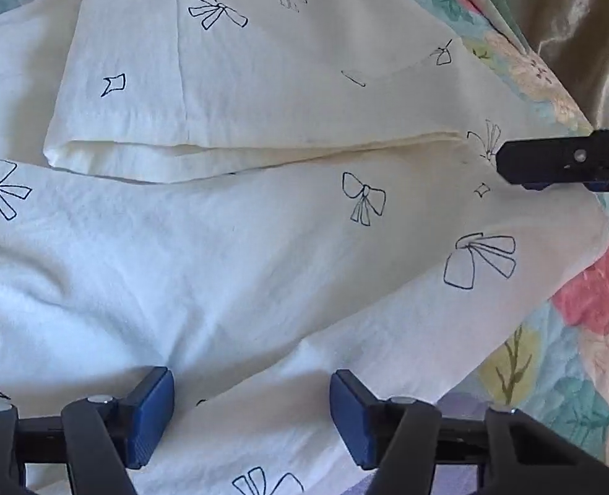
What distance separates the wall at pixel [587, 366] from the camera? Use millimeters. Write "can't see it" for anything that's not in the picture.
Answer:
can't see it
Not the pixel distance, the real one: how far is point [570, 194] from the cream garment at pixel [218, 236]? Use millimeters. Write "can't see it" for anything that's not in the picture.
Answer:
156 mm
